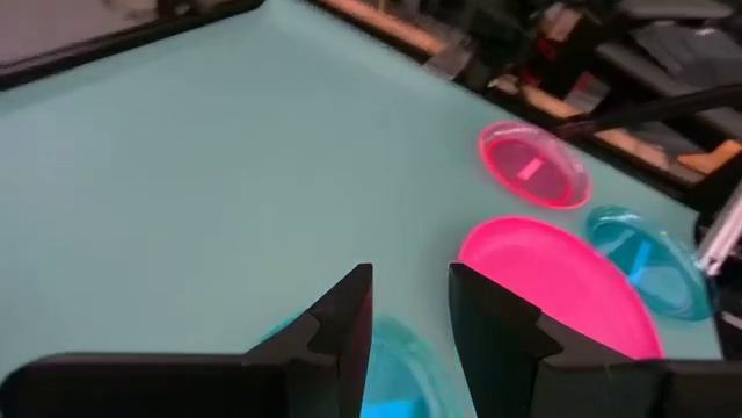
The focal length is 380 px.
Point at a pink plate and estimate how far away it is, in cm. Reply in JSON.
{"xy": [522, 251], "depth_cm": 38.9}
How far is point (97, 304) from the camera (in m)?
0.255
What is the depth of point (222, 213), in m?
0.329
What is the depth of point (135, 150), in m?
0.347
